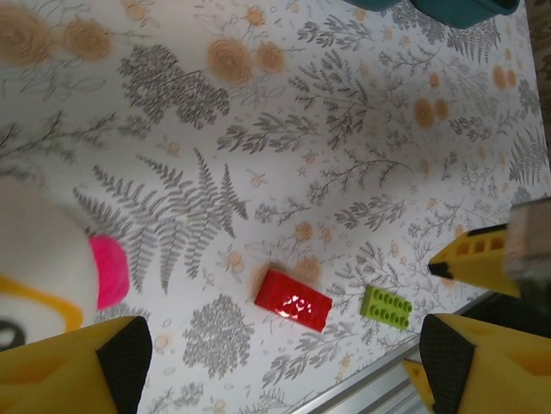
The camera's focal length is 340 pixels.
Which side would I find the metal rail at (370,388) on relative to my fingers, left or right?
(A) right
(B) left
A

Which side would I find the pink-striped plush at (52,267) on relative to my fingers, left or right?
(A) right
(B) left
B

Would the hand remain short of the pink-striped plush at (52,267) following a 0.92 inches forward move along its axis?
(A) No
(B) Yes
B

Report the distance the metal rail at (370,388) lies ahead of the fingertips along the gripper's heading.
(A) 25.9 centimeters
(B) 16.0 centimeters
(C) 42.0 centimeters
B

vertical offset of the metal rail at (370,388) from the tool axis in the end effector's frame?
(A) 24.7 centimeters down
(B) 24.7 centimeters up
A

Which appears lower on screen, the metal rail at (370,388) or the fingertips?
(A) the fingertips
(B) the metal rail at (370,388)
B

